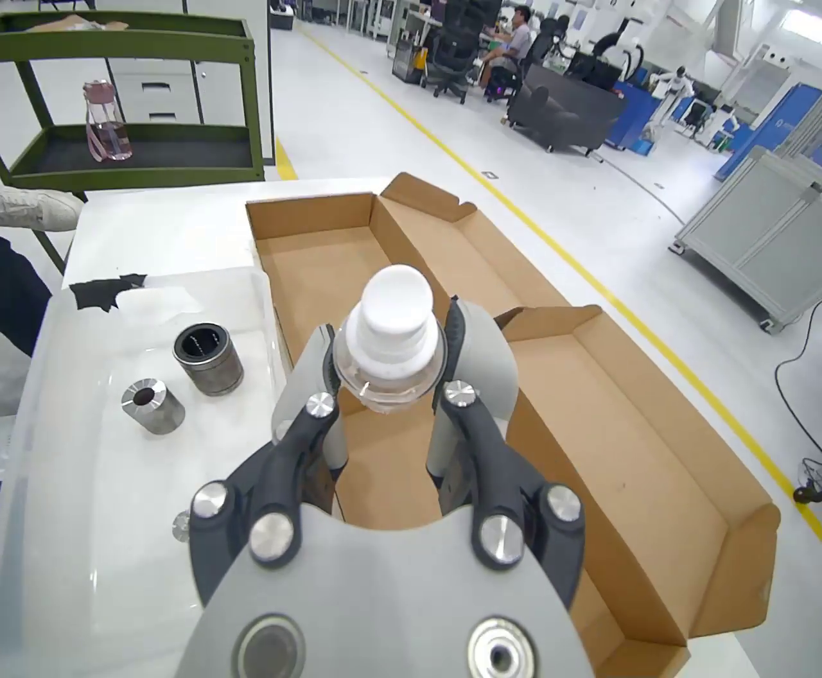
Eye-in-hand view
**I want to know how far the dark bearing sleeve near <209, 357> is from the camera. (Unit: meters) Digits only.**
0.288

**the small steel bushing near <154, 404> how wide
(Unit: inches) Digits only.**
1.5

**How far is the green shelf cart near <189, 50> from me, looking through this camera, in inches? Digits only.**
24.3

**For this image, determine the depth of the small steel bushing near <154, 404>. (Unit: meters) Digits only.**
0.271

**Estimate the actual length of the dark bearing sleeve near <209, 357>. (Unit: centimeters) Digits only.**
8.1

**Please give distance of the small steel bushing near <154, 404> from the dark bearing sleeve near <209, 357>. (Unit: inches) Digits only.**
2.4

